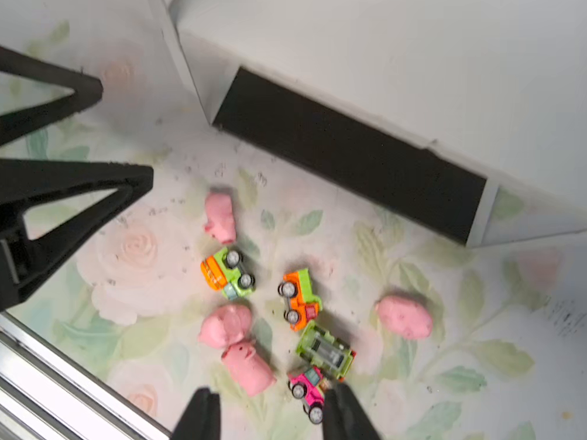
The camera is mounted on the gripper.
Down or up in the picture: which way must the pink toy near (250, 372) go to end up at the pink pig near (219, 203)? up
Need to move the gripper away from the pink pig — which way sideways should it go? right
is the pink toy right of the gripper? no
